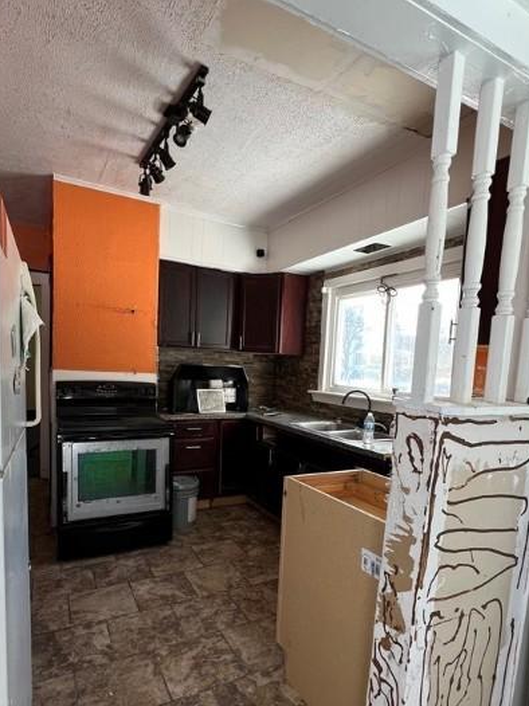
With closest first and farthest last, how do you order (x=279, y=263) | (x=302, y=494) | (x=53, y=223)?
1. (x=302, y=494)
2. (x=53, y=223)
3. (x=279, y=263)

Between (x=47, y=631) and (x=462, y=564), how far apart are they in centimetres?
193

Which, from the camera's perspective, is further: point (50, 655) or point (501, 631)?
point (50, 655)

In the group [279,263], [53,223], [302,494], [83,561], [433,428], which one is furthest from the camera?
[279,263]

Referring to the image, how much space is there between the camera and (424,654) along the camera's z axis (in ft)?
3.42

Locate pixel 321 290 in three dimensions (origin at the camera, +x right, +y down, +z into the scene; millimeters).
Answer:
(525, -535, 3881)

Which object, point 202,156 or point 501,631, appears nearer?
point 501,631

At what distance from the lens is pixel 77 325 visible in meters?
3.06

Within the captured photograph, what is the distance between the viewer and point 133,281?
3.26 metres

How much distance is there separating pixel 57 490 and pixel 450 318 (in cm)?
287

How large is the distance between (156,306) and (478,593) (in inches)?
113

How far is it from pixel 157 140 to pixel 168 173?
1.58 feet

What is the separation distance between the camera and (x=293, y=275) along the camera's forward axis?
395 cm

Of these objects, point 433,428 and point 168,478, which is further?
point 168,478

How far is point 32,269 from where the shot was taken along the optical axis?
165 inches

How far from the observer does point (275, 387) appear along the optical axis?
14.3ft

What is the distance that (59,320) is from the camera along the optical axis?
300 cm

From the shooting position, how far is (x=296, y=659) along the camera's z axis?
1542 millimetres

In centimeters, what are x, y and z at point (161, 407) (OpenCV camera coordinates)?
(-97, 54, 383)

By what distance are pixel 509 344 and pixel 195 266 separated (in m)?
2.98

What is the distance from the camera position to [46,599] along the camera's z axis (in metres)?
2.10

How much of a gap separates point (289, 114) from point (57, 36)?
3.40 ft

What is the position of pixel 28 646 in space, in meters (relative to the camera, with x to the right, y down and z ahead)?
(-0.80, 1.00, 1.27)
